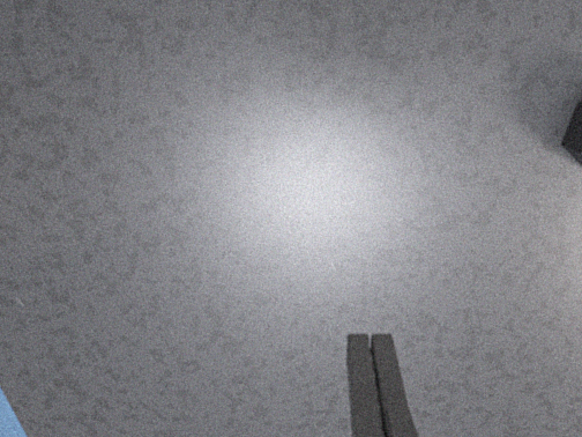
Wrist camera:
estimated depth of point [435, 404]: 29.0 centimeters
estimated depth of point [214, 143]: 22.8 centimeters
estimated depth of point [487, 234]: 23.7 centimeters
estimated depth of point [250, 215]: 24.4 centimeters
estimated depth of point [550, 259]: 24.1 centimeters
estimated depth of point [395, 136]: 22.0 centimeters
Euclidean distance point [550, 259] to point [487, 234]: 4.3 centimeters
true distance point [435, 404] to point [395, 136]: 19.2 centimeters
